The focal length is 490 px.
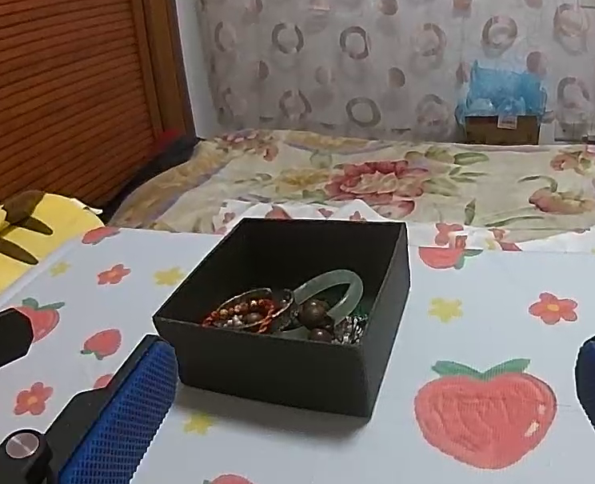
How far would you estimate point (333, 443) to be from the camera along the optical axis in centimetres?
25.2

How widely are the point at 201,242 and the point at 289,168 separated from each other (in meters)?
0.933

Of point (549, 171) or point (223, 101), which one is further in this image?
point (223, 101)

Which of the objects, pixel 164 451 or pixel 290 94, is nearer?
pixel 164 451

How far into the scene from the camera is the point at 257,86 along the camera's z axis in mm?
2307

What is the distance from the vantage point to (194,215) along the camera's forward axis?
1127mm

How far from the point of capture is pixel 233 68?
2305 mm

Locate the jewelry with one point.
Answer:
(300, 310)

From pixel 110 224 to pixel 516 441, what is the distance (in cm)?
103.7

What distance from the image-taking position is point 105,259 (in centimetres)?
48.5

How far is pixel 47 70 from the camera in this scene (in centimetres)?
101.4

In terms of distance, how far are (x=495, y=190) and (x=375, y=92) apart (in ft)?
3.783

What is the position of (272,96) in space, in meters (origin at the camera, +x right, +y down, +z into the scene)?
(-0.132, -0.694, 2.303)

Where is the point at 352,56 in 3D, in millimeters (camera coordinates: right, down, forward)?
(229, -823, 2076)

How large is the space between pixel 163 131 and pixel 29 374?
123.2 centimetres

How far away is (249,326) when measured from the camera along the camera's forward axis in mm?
306

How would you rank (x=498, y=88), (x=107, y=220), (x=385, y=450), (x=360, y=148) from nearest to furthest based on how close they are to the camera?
(x=385, y=450), (x=107, y=220), (x=360, y=148), (x=498, y=88)

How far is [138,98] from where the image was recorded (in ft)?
4.421

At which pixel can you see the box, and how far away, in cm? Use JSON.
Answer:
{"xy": [284, 370], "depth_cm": 26.2}
